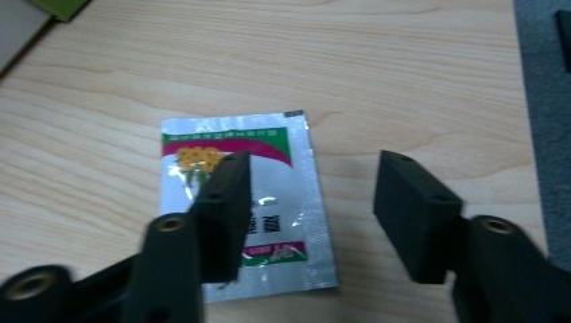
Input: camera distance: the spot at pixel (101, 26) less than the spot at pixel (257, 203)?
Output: nope
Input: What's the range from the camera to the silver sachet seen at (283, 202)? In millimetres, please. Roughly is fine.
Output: approximately 123 millimetres
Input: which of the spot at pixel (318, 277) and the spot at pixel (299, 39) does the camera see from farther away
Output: the spot at pixel (299, 39)
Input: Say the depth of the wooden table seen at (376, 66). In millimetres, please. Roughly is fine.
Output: approximately 163 millimetres
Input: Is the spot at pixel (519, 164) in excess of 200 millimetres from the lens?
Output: nope
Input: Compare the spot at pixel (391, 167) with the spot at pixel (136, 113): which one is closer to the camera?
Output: the spot at pixel (391, 167)
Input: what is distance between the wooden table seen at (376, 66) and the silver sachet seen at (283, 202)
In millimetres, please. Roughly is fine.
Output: approximately 96 millimetres
